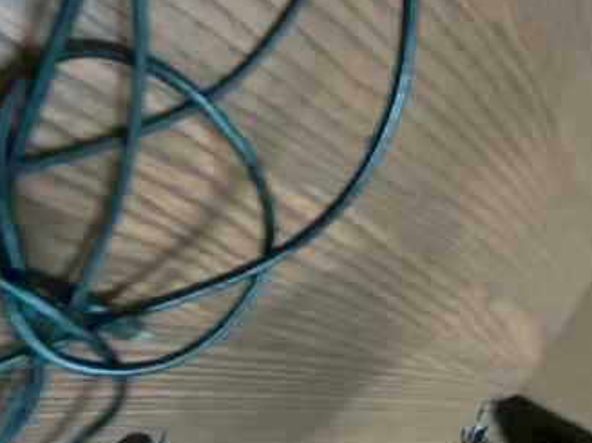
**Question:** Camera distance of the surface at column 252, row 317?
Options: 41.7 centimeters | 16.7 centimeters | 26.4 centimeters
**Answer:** 26.4 centimeters

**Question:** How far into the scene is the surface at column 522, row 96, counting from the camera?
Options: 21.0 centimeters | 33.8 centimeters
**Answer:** 33.8 centimeters

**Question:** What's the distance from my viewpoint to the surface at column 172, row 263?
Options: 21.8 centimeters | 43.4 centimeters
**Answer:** 21.8 centimeters

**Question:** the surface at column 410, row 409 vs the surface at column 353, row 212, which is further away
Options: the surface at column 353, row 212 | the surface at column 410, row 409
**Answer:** the surface at column 410, row 409

